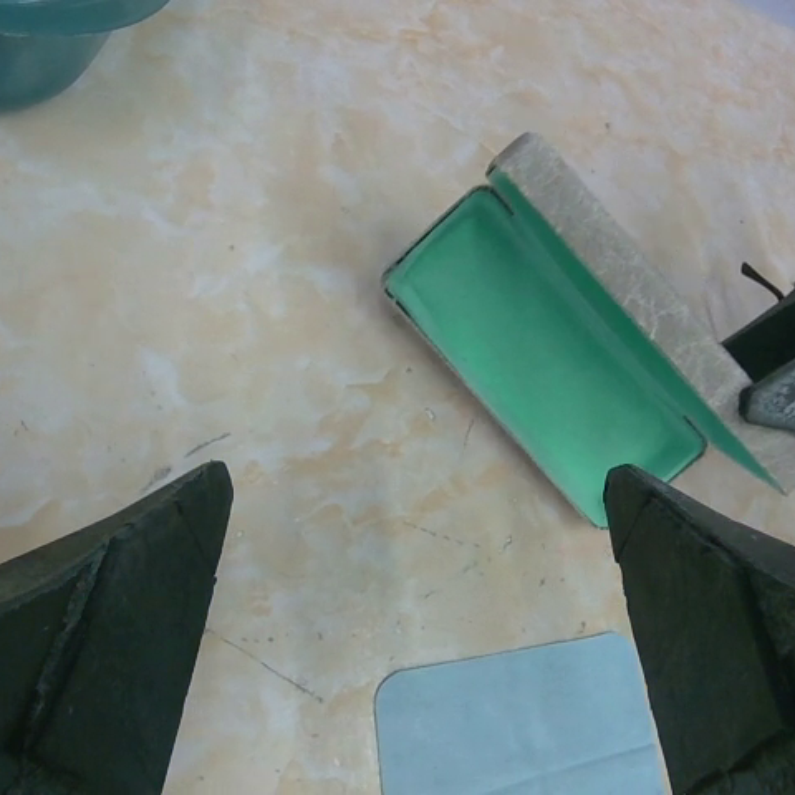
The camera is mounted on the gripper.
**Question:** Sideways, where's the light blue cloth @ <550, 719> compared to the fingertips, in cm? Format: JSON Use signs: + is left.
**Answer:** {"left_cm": -6}

